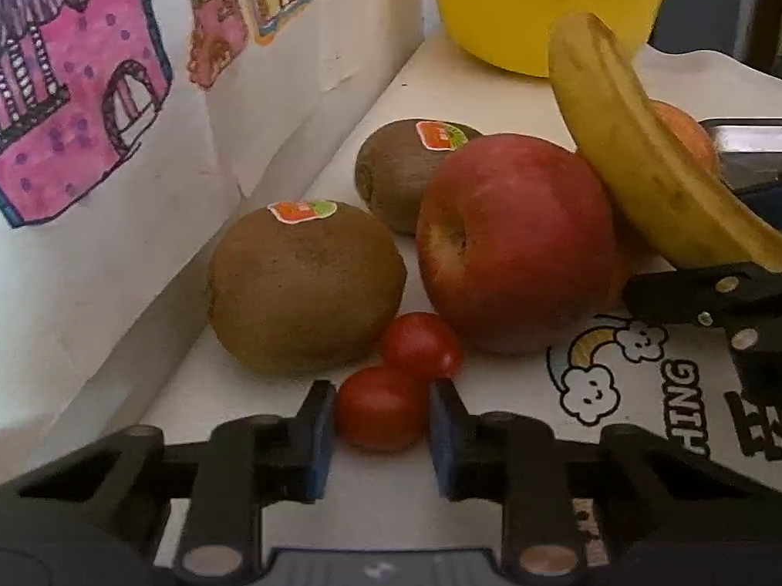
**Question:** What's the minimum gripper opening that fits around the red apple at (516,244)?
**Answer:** 61 millimeters

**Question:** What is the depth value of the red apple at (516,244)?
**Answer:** 155 millimeters

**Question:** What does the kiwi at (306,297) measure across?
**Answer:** 60 millimeters

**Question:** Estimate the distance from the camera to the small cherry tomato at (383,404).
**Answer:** 149 millimeters

